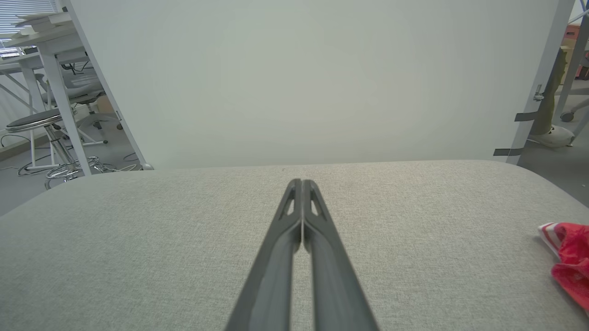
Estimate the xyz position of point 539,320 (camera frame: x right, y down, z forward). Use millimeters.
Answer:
(208, 132, 175)

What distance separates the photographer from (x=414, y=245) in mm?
257

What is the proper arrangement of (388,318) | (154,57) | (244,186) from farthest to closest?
(154,57) → (244,186) → (388,318)

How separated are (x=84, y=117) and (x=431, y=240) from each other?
321.6 cm

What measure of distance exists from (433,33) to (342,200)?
0.426 metres

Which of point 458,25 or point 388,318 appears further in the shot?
point 458,25

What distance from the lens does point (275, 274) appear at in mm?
63

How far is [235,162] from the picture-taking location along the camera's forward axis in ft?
2.519

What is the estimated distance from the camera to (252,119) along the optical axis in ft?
2.209

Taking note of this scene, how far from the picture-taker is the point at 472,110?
1.752ft

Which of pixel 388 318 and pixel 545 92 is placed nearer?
pixel 388 318

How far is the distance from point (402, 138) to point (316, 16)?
371 millimetres

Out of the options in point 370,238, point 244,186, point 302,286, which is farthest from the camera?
point 244,186

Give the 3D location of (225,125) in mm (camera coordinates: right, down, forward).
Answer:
(-213, -124, 704)

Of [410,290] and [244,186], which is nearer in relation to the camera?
[410,290]

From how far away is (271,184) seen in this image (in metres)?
0.406

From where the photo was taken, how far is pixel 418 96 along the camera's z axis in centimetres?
54.3

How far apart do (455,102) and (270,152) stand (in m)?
0.509

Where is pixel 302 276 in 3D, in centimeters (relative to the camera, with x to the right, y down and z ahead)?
(0.9, 11.8, 23.8)

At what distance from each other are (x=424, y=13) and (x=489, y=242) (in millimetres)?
459

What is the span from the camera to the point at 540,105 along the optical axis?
0.497 meters

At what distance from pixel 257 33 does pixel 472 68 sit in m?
0.503

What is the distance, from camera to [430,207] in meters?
0.309
